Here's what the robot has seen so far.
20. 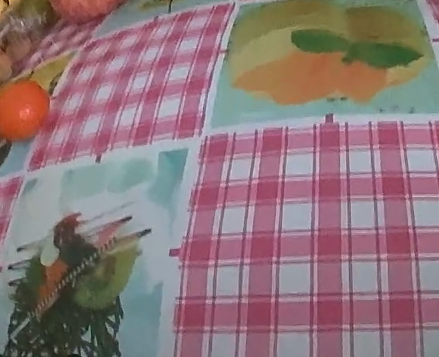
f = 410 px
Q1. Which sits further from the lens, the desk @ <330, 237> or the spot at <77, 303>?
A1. The spot at <77, 303> is the more distant one.

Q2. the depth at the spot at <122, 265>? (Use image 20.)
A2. Depth: 178 mm.

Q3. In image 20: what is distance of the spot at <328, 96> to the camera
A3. I'd say 193 mm.

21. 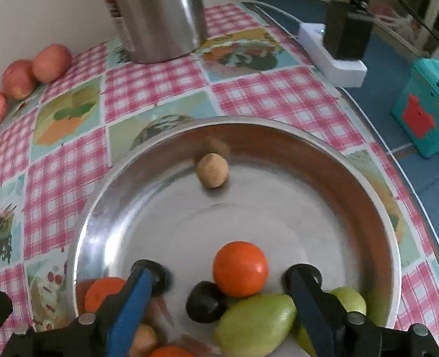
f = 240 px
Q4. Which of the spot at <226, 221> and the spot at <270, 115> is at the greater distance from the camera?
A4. The spot at <270, 115> is further away.

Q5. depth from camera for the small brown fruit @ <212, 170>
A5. Close to 183 mm.

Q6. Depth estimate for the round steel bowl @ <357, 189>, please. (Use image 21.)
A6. Its depth is about 155 mm.

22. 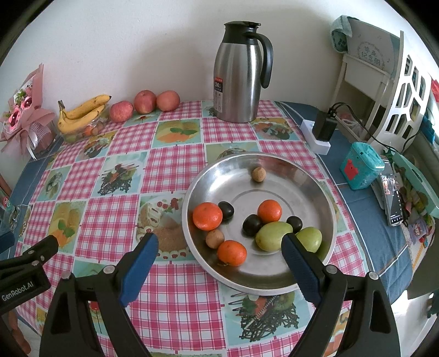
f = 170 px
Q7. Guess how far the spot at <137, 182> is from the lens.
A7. Its depth is about 297 mm.

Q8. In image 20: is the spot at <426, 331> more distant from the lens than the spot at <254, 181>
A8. no

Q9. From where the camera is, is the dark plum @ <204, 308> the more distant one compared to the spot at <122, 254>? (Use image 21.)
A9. no

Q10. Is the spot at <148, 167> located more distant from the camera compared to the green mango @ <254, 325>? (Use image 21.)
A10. yes

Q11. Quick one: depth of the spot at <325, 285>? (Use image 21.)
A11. Around 151 mm.

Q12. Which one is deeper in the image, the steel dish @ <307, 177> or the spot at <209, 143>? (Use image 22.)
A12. The spot at <209, 143> is the more distant one.

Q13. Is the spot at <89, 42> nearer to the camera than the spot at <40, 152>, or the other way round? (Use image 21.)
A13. The spot at <40, 152>, I think.

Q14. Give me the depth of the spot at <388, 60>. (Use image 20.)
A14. The spot at <388, 60> sits about 197 mm away.

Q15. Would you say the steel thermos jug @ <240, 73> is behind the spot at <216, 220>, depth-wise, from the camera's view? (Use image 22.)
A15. yes

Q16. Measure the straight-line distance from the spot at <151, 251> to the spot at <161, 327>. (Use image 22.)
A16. Roughly 151 mm in a straight line.

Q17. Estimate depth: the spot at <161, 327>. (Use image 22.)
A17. Roughly 151 mm from the viewpoint.

